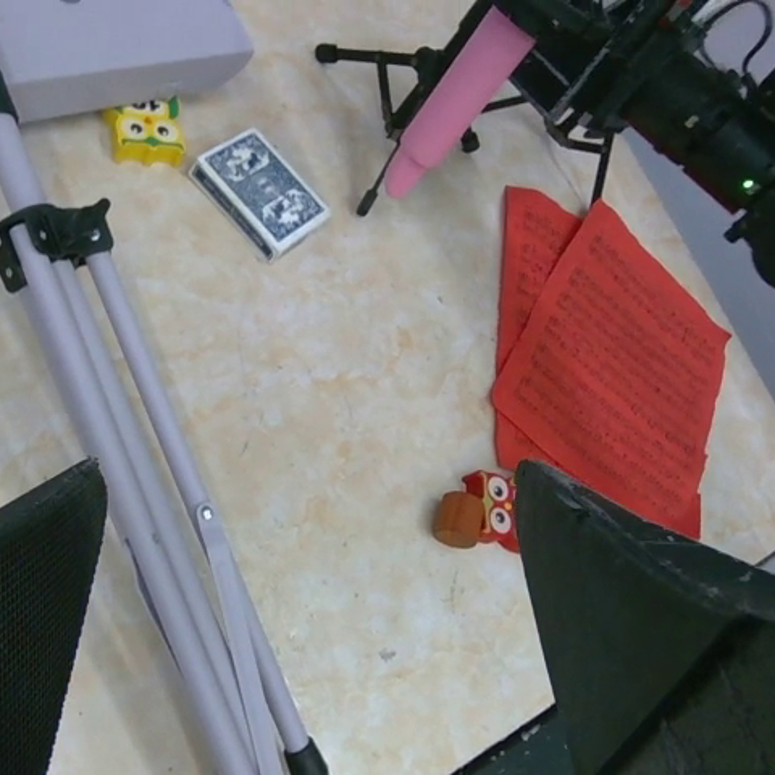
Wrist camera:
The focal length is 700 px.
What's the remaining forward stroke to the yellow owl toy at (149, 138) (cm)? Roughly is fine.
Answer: 36cm.
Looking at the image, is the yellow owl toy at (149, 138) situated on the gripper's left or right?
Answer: Left.
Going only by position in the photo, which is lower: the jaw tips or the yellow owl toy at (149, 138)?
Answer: The jaw tips.
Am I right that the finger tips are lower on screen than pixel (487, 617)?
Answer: No.
